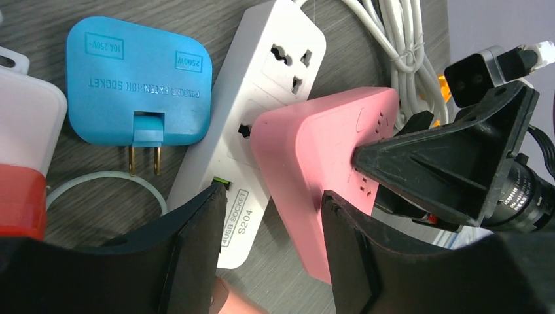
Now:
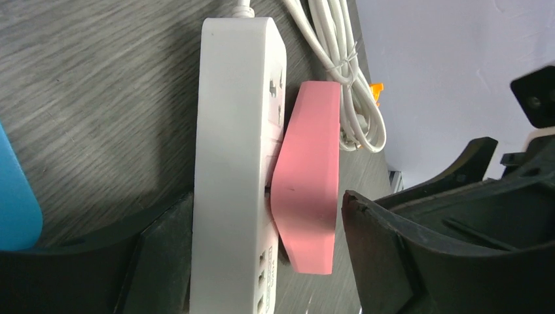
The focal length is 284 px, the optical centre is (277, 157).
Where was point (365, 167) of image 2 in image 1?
hidden
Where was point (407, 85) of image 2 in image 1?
hidden
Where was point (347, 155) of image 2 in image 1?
hidden
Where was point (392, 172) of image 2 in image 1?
hidden
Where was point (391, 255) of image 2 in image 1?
on the gripper
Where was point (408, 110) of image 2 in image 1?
hidden
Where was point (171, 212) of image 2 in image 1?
on the gripper
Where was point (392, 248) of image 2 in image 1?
on the gripper
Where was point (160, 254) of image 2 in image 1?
on the gripper
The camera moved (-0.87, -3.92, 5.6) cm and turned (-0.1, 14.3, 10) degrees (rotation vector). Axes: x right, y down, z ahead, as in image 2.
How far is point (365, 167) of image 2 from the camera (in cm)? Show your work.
Match in image 1: hidden, so can't triangulate
Estimated depth ≈ 38.5 cm
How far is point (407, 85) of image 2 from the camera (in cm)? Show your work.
Match in image 1: hidden, so can't triangulate
Estimated depth ≈ 42.3 cm
